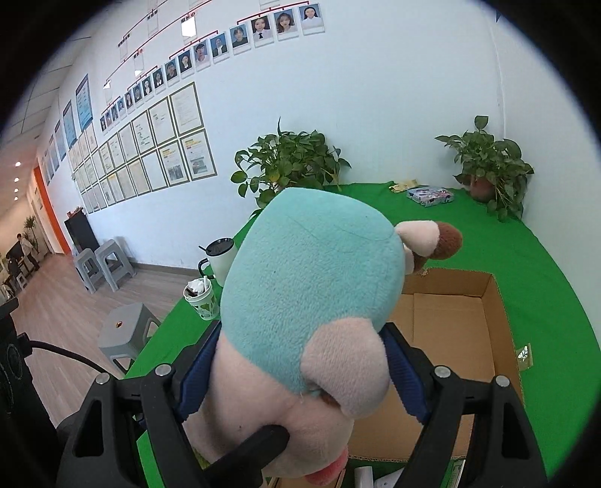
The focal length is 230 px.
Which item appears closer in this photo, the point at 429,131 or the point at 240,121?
the point at 429,131

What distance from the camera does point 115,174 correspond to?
1.494 metres

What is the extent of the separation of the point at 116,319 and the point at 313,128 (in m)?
1.395

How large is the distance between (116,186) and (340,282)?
2.436 metres

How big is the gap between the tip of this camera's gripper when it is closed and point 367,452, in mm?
238

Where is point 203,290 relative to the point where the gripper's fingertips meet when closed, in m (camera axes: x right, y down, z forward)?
(-0.209, 0.027, 0.316)

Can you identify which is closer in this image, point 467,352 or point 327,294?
point 327,294

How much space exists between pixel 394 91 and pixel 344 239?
1.094m

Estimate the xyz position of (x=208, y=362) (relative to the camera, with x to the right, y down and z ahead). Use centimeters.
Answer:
(-4.1, 4.4, 8.5)

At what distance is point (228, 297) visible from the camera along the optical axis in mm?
91

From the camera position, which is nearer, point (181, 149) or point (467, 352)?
point (467, 352)

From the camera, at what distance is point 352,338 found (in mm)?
74

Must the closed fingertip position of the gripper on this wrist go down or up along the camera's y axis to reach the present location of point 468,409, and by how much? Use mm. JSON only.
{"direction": "down", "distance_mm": 19}

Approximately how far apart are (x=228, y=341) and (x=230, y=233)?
60.52 inches

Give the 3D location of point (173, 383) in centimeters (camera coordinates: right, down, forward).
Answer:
(-4.7, 4.5, 6.5)

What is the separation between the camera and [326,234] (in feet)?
0.279

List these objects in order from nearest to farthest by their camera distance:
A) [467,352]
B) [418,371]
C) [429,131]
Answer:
[418,371], [467,352], [429,131]

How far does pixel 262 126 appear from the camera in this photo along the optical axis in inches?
41.33

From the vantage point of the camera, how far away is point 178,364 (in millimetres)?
74

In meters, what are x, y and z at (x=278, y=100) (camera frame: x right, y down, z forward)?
(-0.125, -0.792, 0.946)

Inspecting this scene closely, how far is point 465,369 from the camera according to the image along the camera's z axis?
26.4 centimetres

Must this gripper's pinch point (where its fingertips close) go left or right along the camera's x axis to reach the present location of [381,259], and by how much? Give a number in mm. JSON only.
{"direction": "right", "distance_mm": 28}

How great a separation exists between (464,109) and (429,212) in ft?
1.978

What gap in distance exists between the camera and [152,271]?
6.841 feet

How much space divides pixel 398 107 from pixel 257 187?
75.2 centimetres

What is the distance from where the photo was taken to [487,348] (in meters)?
0.277

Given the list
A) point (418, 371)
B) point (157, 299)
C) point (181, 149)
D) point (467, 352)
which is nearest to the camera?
point (418, 371)
